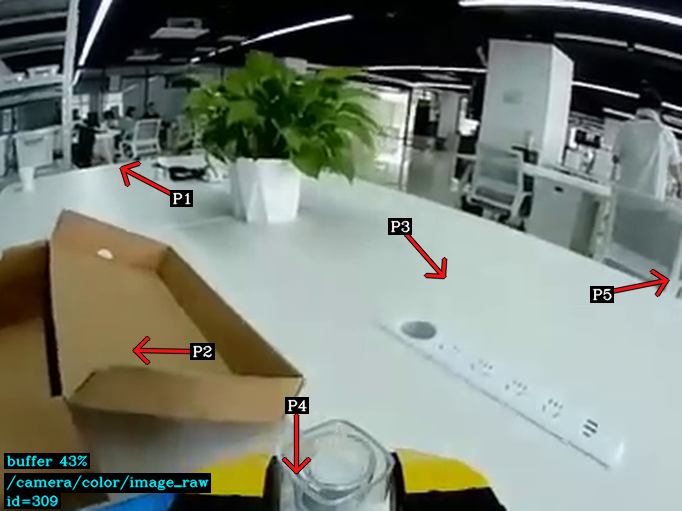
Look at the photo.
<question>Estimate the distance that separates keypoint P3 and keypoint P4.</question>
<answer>50.2cm</answer>
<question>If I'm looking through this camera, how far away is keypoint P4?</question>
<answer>9.2cm</answer>
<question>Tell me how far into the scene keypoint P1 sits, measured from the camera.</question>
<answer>139.1cm</answer>
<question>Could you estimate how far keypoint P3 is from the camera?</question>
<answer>56.5cm</answer>
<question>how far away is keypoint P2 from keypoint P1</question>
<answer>143.8cm</answer>
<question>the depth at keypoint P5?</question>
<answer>128.8cm</answer>
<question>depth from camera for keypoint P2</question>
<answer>24.5cm</answer>
